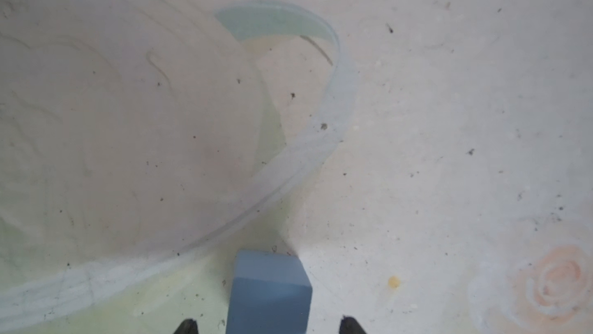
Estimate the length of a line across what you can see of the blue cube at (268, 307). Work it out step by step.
True size ≈ 2.9 cm
Edge pixels: (230, 302), (308, 313)
Apparent size = √((308 − 230)² + (313 − 302)²) = 79 px
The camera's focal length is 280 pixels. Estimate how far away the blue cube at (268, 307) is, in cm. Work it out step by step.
Distance = focal length × true size ÷ apparent size = 280 × 2.9 ÷ 79 = 10.3 cm
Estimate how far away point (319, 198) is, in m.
0.130
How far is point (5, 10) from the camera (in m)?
0.117
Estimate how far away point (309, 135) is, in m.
0.128
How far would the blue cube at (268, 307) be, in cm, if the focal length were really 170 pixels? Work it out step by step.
Distance = focal length × true size ÷ apparent size = 170 × 2.9 ÷ 79 = 6.2 cm
